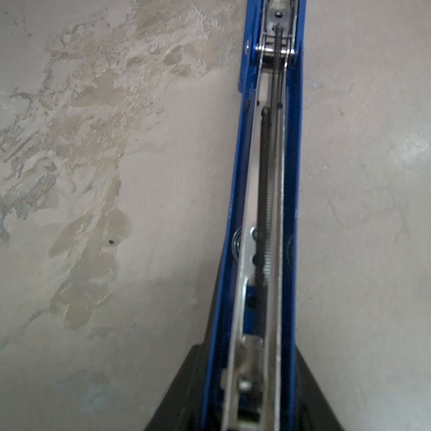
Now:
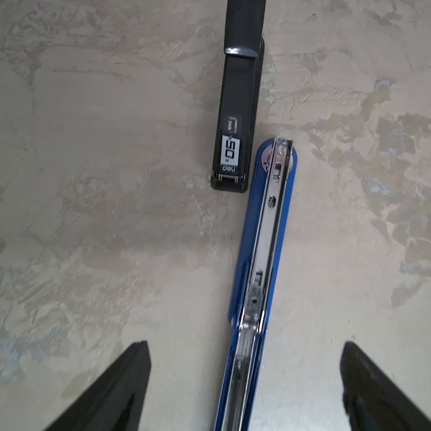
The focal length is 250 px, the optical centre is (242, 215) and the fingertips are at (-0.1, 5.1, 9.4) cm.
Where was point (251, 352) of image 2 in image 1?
[283, 88]
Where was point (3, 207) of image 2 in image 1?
out of view
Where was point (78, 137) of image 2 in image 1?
out of view
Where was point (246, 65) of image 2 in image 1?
out of view
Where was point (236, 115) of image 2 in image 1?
out of view
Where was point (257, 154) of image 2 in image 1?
out of view
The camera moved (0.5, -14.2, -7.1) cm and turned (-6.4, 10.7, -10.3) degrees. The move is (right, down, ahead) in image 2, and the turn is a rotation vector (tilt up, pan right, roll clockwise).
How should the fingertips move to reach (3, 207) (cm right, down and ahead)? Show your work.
Same point in image 1: out of view, so can't triangulate
Estimated depth ≈ 20.7 cm
Right of the camera = (x - centre x) * depth / focal length = (3 - 242) * 20.7 / 250 = -19.8 cm
Down from the camera = (y - centre y) * depth / focal length = (207 - 215) * 20.7 / 250 = -0.7 cm
Offset = (right, down, depth) - fingertips = (-19.8, -0.7, 20.7) - (-0.1, 5.1, 9.4) = (-19.7, -5.8, 11.3) cm
Between the fingers? no
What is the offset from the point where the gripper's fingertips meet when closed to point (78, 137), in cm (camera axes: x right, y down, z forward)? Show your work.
Same point in image 1: out of view, so can't triangulate
Estimated depth ≈ 22.1 cm
Right of the camera ≈ -14.5 cm
Down from the camera ≈ -6.4 cm
Offset = (right, down, depth) - fingertips = (-14.5, -6.4, 22.1) - (-0.1, 5.1, 9.4) = (-14.4, -11.5, 12.7) cm
Between the fingers? no
